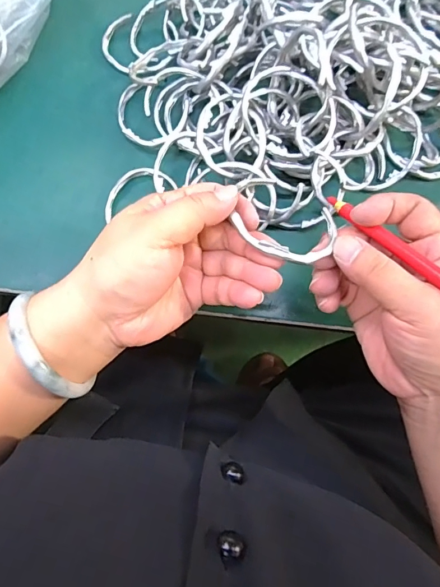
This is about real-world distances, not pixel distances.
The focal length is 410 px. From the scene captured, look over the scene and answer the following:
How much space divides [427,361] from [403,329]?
2.0cm

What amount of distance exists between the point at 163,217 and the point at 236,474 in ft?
0.43

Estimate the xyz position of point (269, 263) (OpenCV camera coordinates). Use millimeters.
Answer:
(27, -17, 226)

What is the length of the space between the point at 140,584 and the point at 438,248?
206mm

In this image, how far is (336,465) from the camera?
329mm

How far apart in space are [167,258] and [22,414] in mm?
127

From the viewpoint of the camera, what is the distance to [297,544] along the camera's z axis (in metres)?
0.18

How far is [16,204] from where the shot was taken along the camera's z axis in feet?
1.05

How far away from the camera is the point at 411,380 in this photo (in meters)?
0.23

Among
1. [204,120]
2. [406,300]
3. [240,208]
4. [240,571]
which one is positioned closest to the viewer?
[240,571]

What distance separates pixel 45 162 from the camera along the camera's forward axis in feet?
1.07

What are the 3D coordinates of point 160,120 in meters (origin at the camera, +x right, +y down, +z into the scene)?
(-0.048, -0.139, 0.320)

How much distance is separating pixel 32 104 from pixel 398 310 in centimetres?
32.8

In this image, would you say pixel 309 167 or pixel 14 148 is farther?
pixel 14 148

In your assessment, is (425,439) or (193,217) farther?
(425,439)

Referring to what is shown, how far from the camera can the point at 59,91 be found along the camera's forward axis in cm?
33.8

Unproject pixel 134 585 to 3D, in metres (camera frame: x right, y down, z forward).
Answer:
(-0.029, 0.097, 0.146)

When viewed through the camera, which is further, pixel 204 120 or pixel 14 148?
pixel 14 148

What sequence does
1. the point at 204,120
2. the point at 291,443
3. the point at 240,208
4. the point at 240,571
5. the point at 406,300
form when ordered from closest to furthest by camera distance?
the point at 240,571, the point at 406,300, the point at 240,208, the point at 204,120, the point at 291,443

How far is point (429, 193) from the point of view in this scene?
12.51 inches

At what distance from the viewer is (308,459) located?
310 mm

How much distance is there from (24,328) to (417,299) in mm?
202

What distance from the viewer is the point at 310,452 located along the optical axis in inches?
12.54
